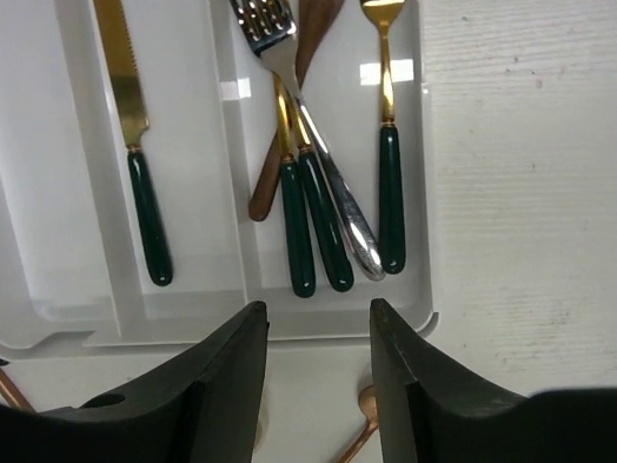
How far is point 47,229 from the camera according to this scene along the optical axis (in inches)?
11.97

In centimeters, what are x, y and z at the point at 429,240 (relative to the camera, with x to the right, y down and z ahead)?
(6.4, 0.5, 24.3)

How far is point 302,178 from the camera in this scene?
0.265 metres

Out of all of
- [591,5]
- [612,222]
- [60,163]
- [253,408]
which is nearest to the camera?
[253,408]

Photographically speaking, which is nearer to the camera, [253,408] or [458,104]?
[253,408]

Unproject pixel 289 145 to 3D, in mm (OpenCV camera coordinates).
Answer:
(-11, -48, 262)

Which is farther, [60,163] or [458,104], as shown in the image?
[60,163]

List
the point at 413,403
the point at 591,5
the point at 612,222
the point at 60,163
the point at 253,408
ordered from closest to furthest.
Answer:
the point at 413,403, the point at 253,408, the point at 591,5, the point at 612,222, the point at 60,163

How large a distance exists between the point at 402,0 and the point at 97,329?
0.265 meters

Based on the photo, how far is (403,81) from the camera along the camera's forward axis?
25.4 centimetres

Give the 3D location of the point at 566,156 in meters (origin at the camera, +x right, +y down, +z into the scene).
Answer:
(0.145, -0.042, 0.254)

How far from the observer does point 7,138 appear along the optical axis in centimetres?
29.5

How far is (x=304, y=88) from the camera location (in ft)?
0.856

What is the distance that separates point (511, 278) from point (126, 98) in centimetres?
25.0

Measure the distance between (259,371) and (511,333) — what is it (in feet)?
0.683

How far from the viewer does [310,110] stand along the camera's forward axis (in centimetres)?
26.2

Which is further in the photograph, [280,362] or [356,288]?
[280,362]

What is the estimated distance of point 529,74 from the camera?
0.248 m

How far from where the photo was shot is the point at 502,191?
0.263 m

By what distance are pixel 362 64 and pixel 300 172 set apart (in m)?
0.068

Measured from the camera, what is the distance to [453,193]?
0.267m

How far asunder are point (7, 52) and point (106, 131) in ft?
0.235

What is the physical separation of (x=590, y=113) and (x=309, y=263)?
0.177 metres
